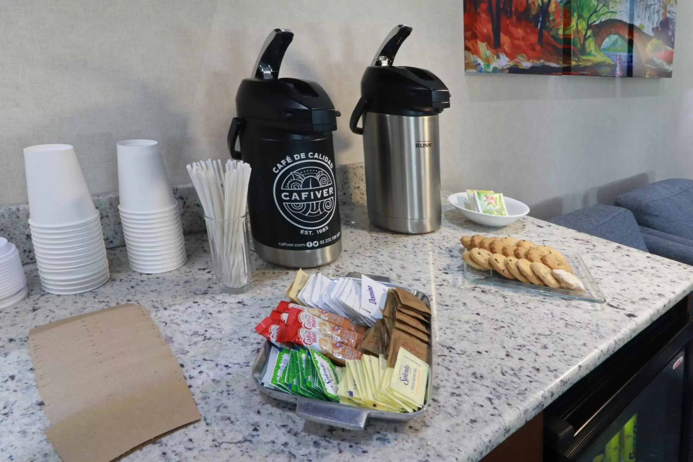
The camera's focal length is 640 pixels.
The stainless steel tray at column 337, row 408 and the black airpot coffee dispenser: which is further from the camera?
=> black airpot coffee dispenser
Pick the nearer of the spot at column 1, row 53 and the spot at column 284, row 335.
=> spot at column 284, row 335
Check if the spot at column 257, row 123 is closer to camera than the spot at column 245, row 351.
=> No
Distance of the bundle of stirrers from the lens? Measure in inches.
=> 41
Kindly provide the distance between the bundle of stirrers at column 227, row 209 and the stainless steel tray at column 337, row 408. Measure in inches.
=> 16
